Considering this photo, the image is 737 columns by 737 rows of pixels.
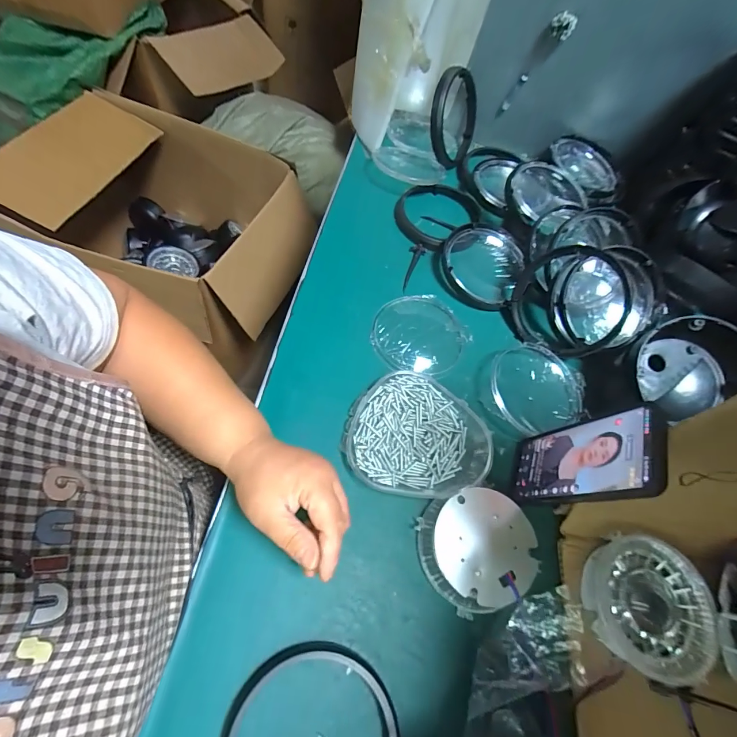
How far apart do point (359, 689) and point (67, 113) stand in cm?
156.9

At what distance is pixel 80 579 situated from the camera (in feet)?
0.725

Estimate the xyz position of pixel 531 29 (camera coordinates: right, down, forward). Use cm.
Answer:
(24.7, -51.6, 57.7)

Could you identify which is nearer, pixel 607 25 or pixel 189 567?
pixel 189 567

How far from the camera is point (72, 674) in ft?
0.694

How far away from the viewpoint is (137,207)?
127.2cm

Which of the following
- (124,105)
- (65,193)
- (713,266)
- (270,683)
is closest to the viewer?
(270,683)

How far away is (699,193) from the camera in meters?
0.543

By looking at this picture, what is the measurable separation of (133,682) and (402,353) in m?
0.369

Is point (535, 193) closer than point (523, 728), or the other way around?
point (523, 728)

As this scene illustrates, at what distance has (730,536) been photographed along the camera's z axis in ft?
1.239

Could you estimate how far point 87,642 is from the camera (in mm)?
216

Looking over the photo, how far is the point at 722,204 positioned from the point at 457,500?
1.912ft

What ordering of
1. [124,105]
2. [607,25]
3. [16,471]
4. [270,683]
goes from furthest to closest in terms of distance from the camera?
[124,105]
[607,25]
[270,683]
[16,471]

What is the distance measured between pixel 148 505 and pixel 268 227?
1.025 m

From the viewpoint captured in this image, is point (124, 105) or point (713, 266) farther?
point (124, 105)

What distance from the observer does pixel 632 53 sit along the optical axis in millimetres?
600

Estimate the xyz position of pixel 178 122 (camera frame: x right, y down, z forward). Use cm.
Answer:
(-52.2, -67.4, 103.9)

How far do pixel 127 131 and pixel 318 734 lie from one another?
4.704ft

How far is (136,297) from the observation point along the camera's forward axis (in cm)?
37.5

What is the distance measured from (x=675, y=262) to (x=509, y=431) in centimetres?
35.3

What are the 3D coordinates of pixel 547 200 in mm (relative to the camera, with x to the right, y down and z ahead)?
(289, -271, 611)

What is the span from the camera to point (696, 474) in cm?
32.0
